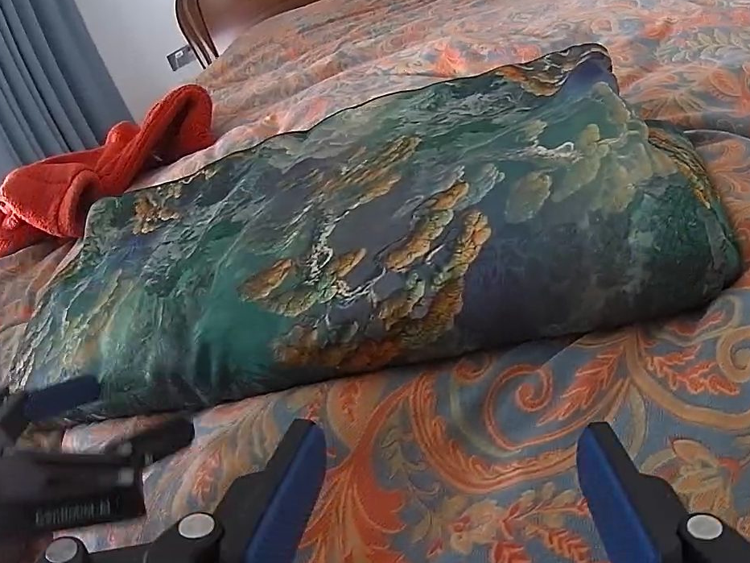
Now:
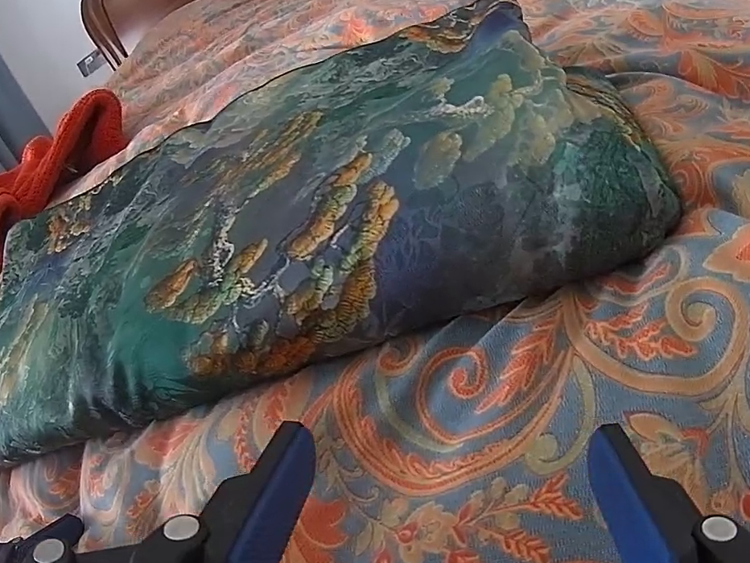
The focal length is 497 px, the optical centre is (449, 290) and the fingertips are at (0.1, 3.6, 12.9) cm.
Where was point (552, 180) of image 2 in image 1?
[628, 227]
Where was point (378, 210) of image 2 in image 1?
[472, 236]
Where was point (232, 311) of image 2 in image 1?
[325, 309]
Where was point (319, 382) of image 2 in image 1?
[395, 381]
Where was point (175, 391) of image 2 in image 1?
[257, 375]
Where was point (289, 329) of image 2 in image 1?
[377, 331]
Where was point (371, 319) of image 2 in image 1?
[454, 332]
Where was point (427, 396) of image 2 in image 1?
[495, 405]
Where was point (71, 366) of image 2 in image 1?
[152, 340]
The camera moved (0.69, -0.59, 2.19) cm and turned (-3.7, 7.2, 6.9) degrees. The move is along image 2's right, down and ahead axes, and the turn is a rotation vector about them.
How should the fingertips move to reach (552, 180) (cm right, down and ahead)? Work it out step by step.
Same point in image 1: (628, 227)
Lens distortion: small
Without the rotation = (628, 227) rotated by (3.7, -7.2, -6.9) degrees = (551, 180)
Shift in x = 551 - 552 = -1 px, too small to triangulate
Depth by eye ≈ 18.8 cm
Right of the camera ≈ 4.0 cm
Down from the camera ≈ -4.3 cm
Offset = (right, down, depth) - fingertips = (4.0, -4.3, 18.8) - (0.1, 3.6, 12.9) = (3.9, -7.9, 5.9) cm
Between the fingers? no
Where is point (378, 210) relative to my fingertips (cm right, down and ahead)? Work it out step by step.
Same point in image 1: (472, 236)
Lens distortion: small
Without the rotation = (472, 236) rotated by (3.7, -7.2, -6.9) degrees = (401, 204)
Shift in x = 401 - 378 = 23 px
Pixels from centre = 401 - 449 = -48 px
Depth = (focal length · move right - pixels from centre · move ahead) / shift = (497 · 0.69 - (-48) · 2.19) / 23 = (342.93 - (-105.12)) / 23 = 448.05 / 23 = 19.5 cm
Right of the camera = (x - centre x) · depth / focal length = (378 - 449) · 19.5 / 497 = -2.8 cm
Down from the camera = (y - centre y) · depth / focal length = (210 - 290) · 19.5 / 497 = -3.1 cm
Offset = (right, down, depth) - fingertips = (-2.8, -3.1, 19.5) - (0.1, 3.6, 12.9) = (-2.9, -6.7, 6.6) cm
Between the fingers? no
